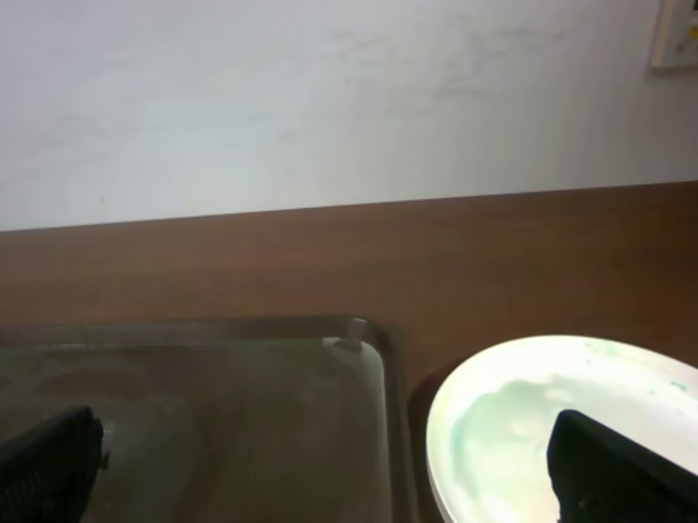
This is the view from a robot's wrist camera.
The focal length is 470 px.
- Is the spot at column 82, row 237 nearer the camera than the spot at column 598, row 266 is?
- no
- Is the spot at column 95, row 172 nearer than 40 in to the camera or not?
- yes
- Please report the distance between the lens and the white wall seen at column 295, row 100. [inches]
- ~22.2 in
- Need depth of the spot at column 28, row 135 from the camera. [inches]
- ~22.8 in
